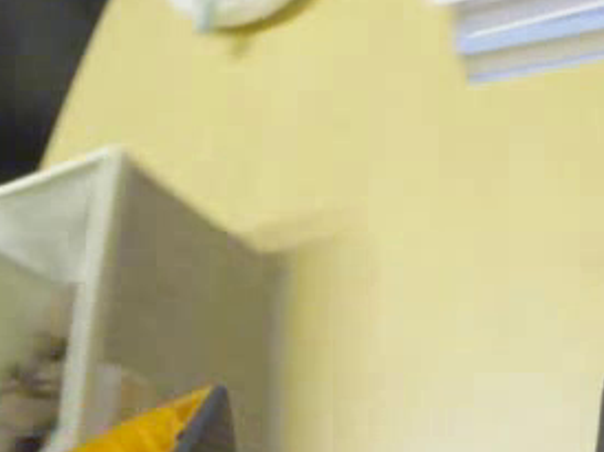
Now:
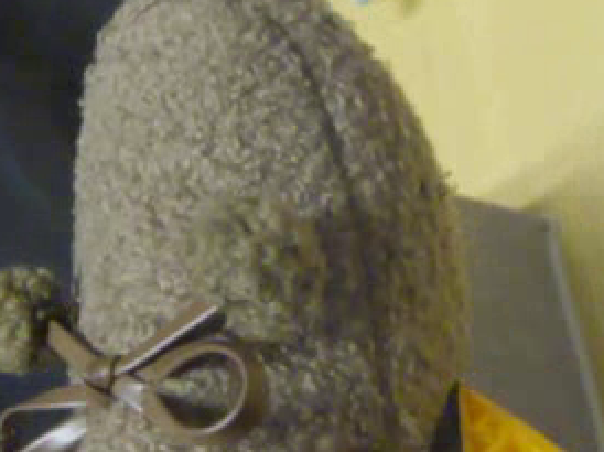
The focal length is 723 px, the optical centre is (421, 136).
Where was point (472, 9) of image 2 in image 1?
[288, 72]
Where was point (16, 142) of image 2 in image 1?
out of view
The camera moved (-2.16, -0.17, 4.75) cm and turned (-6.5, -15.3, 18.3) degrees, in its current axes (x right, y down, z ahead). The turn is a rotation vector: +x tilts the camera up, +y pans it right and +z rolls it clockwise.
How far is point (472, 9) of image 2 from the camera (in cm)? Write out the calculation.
Match in image 1: (288, 72)
Lens distortion: too large to triangulate
Estimated depth ≈ 49.8 cm
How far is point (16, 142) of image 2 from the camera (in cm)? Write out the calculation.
Match in image 1: out of view, so can't triangulate
Estimated depth ≈ 56.5 cm
